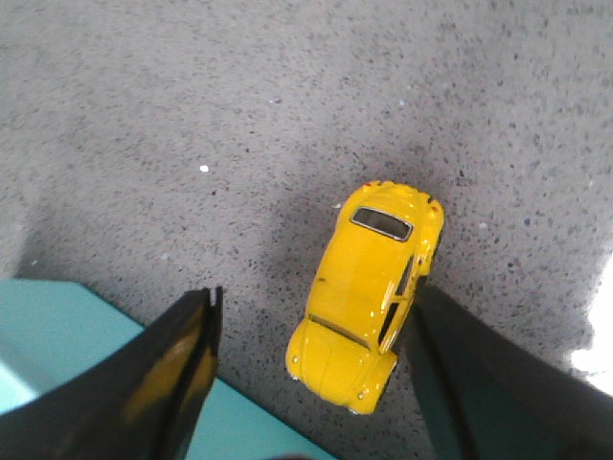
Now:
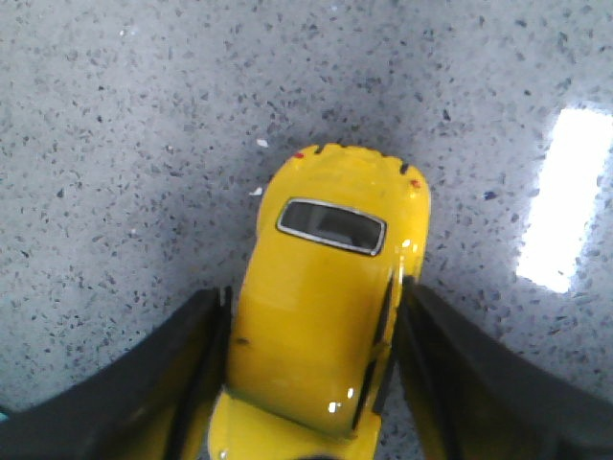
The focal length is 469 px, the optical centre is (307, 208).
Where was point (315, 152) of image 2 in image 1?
[378, 184]
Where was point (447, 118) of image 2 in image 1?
[462, 175]
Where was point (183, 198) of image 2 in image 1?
[290, 205]
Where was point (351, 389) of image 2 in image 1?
[379, 311]
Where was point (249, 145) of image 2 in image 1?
[337, 177]
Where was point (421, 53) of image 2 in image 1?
[451, 135]
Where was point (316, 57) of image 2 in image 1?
[386, 129]
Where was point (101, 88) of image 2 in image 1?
[252, 132]
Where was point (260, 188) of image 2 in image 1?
[339, 204]
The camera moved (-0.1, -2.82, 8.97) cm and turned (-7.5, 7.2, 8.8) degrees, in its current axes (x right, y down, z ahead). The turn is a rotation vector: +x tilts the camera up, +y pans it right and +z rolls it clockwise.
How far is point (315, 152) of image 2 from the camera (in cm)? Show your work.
Match in image 1: (378, 184)
Lens distortion: small
With the camera's turn undone = (378, 184) rotated by (7.5, -7.2, -8.8) degrees = (310, 116)
Parallax in y = 116 − 152 = -36 px
Pixels from centre = 116 − 208 = -92 px
Depth = (focal length × move down − pixels from centre × move ahead) / parallax = (469 × (-2.82) − (-92) × 8.97) / (-36) = (-1322.58 − (-825.24)) / (-36) = -497.34 / (-36) = 13.8 cm
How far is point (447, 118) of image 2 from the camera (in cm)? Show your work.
Match in image 1: (462, 175)
Lens distortion: small
With the camera's turn undone = (462, 175) rotated by (7.5, -7.2, -8.8) degrees = (390, 96)
Parallax in x = 390 − 447 = -57 px
Pixels from centre = 390 − 307 = 83 px
Depth = (focal length × move right − pixels from centre × move ahead) / parallax = (469 × (-0.1) − 83 × 8.97) / (-57) = (-46.9 − 744.51) / (-57) = -791.41 / (-57) = 13.9 cm
